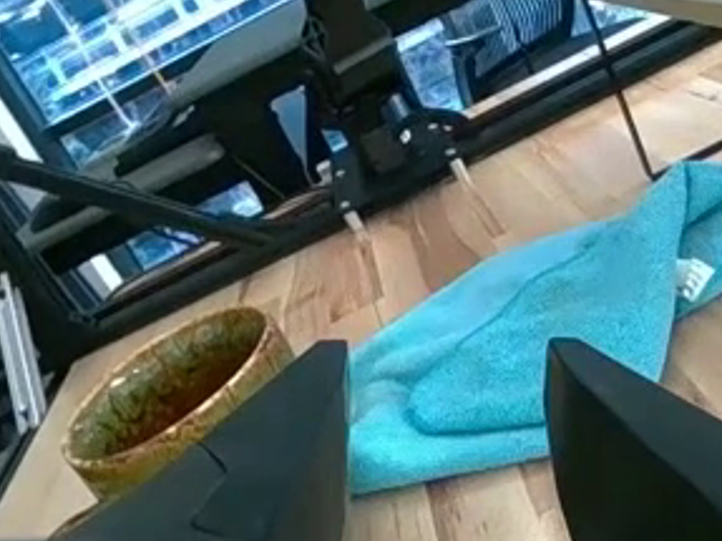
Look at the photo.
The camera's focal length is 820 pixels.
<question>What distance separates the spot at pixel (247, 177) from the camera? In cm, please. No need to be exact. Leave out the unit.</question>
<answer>116</answer>
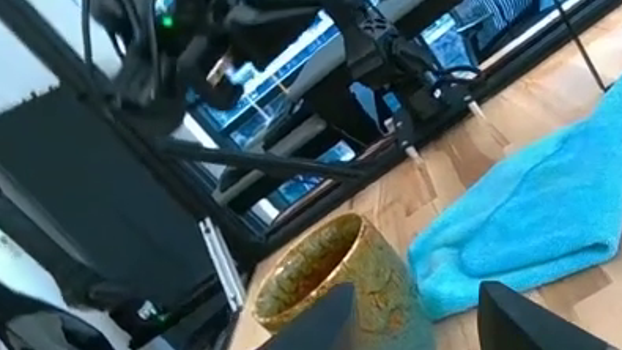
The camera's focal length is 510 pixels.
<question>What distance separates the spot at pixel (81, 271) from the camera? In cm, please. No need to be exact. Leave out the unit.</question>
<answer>87</answer>
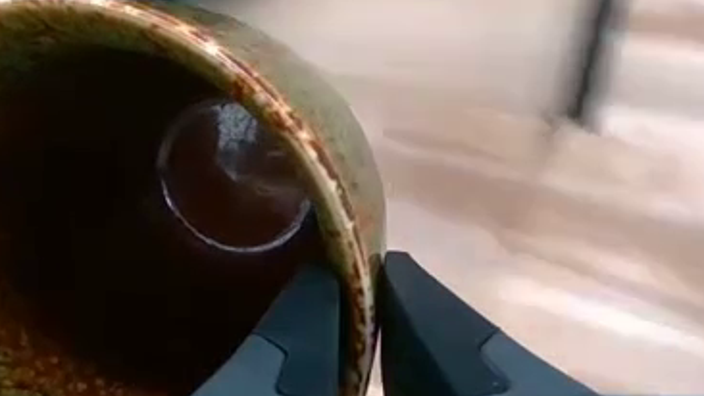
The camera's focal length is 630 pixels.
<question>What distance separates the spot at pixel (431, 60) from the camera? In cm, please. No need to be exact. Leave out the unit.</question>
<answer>44</answer>
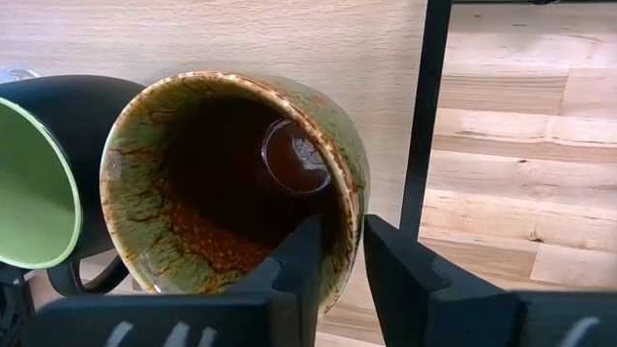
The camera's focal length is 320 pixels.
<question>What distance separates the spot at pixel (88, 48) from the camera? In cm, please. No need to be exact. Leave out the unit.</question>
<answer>23</answer>
